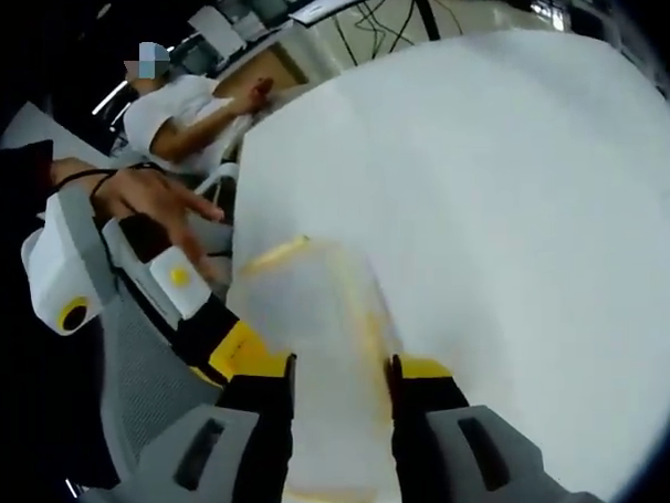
point <198, 146> distance from lens (inches) = 24
greater camera distance (point <483, 233>, point <250, 164>) = point <250, 164>
point <290, 290> depth value (inches) = 9
point <485, 216> depth from viewpoint (inches) = 7
depth to point <226, 102> (inches) = 26
point <450, 215> z-depth (inches) = 7
spatial distance point <290, 290> to point <250, 164> (inches) = 10
